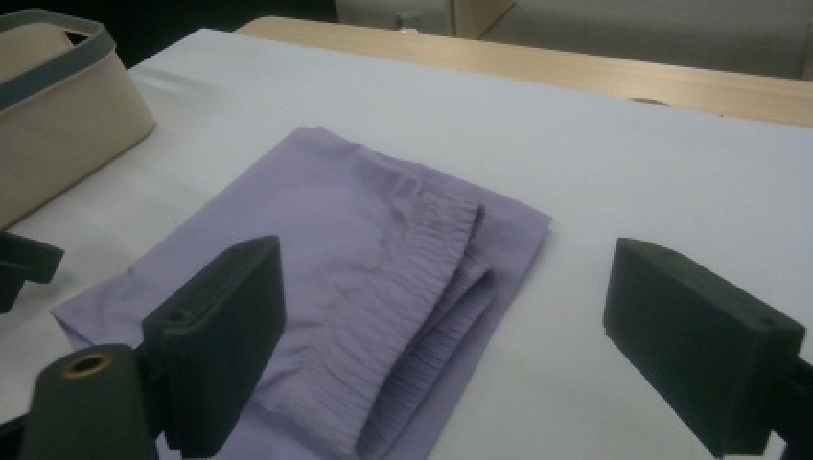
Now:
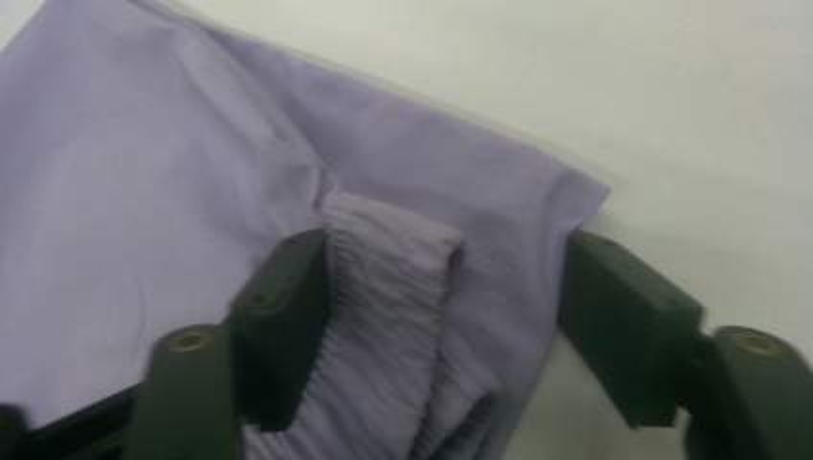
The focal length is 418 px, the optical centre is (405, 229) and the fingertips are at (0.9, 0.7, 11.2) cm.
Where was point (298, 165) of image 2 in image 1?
[411, 179]
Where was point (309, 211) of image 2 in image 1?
[415, 196]
